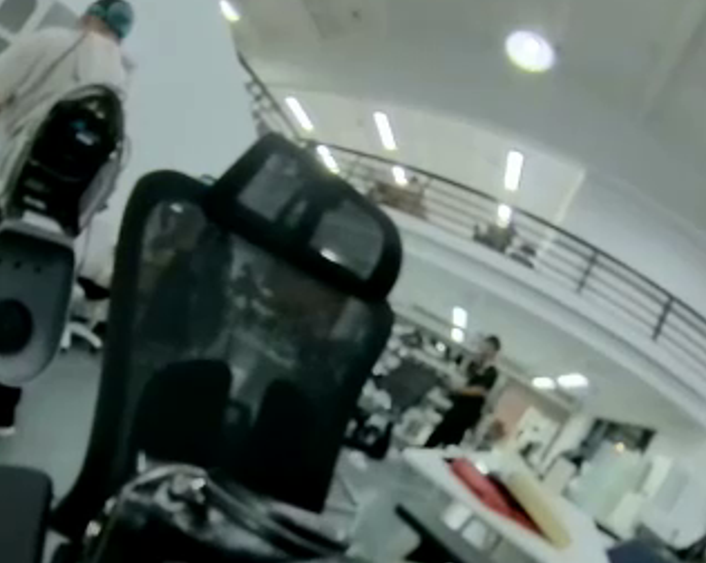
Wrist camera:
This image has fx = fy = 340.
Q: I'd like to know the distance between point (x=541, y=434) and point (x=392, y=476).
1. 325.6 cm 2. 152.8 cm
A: 1.
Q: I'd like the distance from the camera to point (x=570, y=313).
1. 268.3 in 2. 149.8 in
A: 2.
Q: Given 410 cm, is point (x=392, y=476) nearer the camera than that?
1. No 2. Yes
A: 2.
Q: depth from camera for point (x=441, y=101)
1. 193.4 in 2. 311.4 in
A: 1.
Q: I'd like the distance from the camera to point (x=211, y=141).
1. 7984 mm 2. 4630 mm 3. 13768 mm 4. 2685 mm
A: 4.
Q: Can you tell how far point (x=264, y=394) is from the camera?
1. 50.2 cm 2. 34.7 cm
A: 1.
